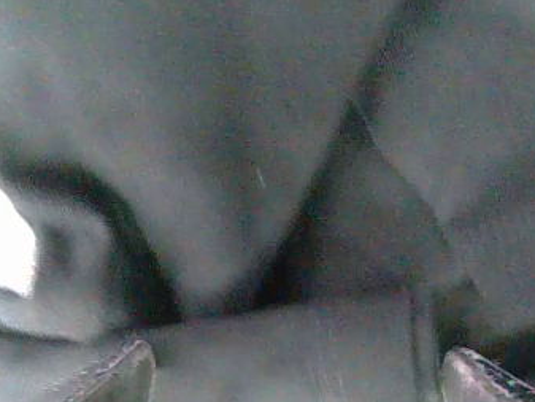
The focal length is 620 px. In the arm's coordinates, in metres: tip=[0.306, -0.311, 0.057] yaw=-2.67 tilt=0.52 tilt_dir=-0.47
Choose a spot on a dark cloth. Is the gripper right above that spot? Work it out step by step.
Dark cloth: pixel (515, 110)
Where the gripper would land: (315, 334)
Gap right in the image ≈ 0.040 m
Gap up in the image ≈ 0.059 m
Image right, in the arm's axes = (cos(yaw), sin(yaw)) = (cos(-2.67), sin(-2.67)) = (-0.891, -0.454)
Image up, in the arm's axes = (-sin(yaw), cos(yaw)) = (0.454, -0.891)
Move = gap right × image right + gap up × image up = 0.040 × (-0.891, -0.454) + 0.059 × (0.454, -0.891) = (-0.009, -0.071) m
New position = tip + move = (0.306, -0.311) + (-0.009, -0.071) = (0.297, -0.382) m
Length of the move = √((-0.009)² + (-0.071)²) = 0.072 m
Lined up (within 0.02 m)? 0.072 ≥ 0.02, so no
